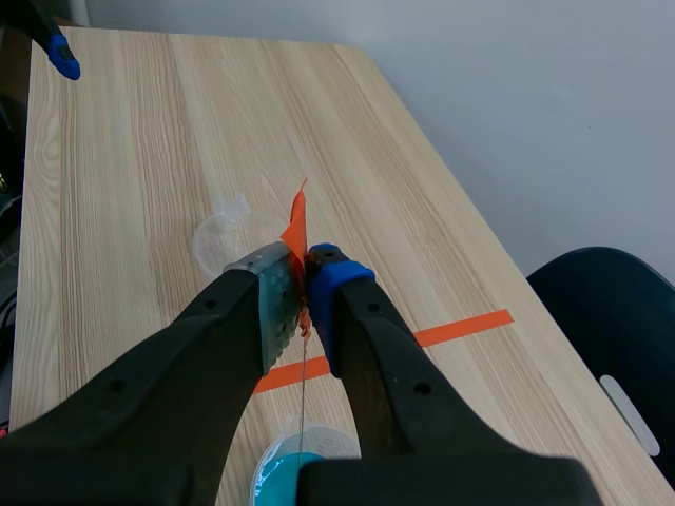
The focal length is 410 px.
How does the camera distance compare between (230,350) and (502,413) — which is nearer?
(230,350)

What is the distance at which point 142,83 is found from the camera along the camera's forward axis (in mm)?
639

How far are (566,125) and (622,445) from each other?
0.658m

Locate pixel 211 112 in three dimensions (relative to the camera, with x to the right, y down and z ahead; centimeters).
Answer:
(-20.5, -21.5, 63.8)

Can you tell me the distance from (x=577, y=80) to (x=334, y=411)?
78.9 cm

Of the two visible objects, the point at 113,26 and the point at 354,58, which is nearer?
the point at 354,58

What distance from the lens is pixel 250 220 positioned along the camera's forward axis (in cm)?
42.6

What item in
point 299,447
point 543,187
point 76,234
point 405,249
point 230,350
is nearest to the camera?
point 230,350

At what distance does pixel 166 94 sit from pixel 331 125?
26.4 cm

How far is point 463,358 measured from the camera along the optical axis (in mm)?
482

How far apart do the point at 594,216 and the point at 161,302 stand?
100.8 cm

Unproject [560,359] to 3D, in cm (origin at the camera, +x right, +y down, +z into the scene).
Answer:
(27.2, 13.7, 51.4)

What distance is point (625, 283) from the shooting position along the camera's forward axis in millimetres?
553

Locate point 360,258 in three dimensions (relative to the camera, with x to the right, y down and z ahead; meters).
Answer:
(0.021, 0.011, 0.537)

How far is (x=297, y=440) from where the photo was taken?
378 millimetres

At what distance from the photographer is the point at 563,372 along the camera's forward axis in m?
0.504

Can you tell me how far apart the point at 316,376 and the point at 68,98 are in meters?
0.525

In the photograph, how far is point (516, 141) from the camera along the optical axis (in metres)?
0.934

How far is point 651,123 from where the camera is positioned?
0.815 m

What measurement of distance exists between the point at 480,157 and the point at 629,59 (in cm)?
33.8

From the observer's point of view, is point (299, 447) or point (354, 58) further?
point (354, 58)

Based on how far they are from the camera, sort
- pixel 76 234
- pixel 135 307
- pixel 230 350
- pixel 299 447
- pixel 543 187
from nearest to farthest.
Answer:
pixel 230 350 → pixel 299 447 → pixel 135 307 → pixel 76 234 → pixel 543 187

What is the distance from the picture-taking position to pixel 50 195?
18.81 inches
